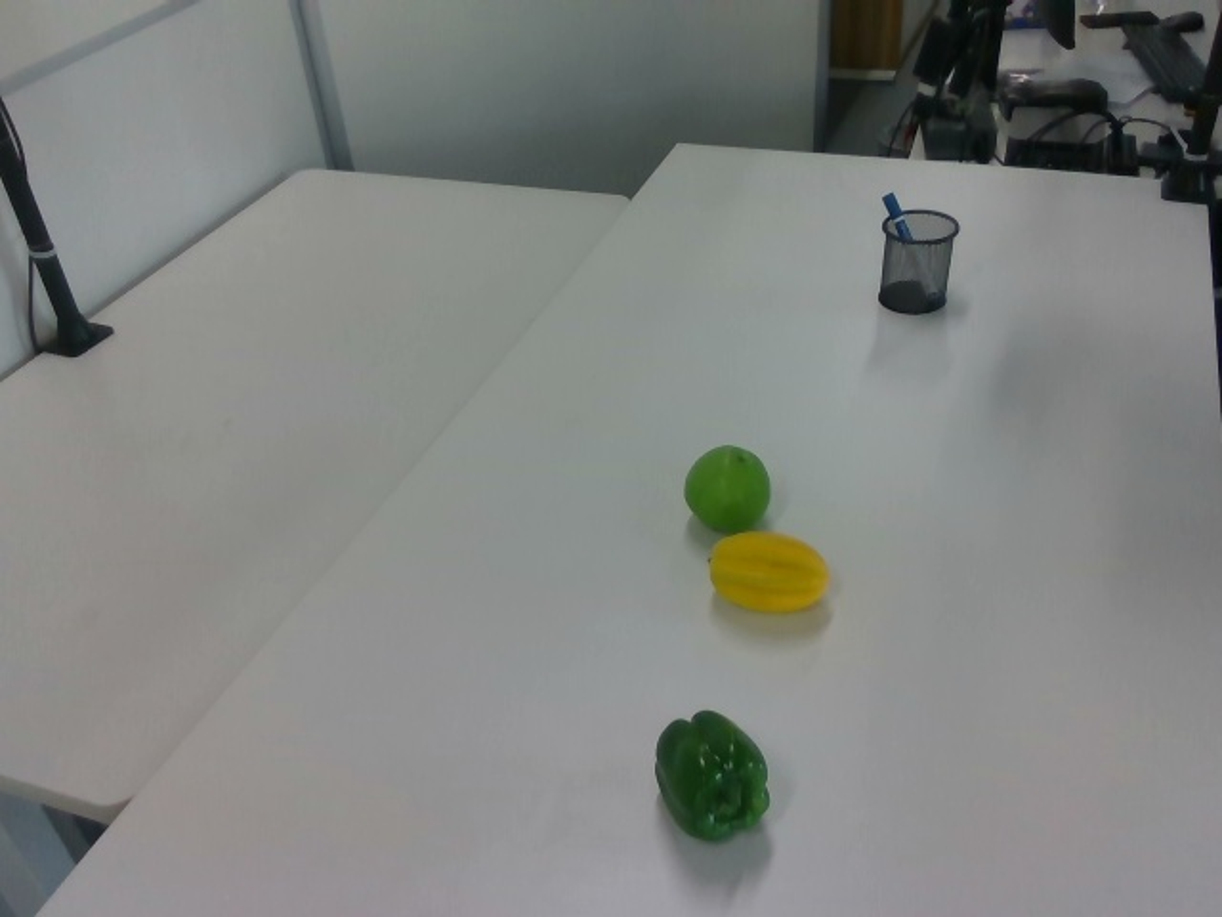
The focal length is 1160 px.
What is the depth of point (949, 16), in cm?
114.4
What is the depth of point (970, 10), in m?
1.14
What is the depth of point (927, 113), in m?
1.19
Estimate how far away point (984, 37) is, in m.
1.19
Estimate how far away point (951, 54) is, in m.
1.16
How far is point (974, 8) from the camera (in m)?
1.14
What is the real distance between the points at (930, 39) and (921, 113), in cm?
8.0
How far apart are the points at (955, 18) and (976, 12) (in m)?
0.02
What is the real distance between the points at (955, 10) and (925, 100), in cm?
8.8
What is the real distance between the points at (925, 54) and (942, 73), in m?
0.03
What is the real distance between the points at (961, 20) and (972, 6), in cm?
1.6
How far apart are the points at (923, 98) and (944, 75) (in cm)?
3.1
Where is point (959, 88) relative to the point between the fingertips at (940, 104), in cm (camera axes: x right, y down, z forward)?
2.7, -2.4, 2.4
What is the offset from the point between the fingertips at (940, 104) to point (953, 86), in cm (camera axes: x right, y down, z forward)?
2.2, -2.7, 2.7
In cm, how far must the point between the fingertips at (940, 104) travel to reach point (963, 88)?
4.4
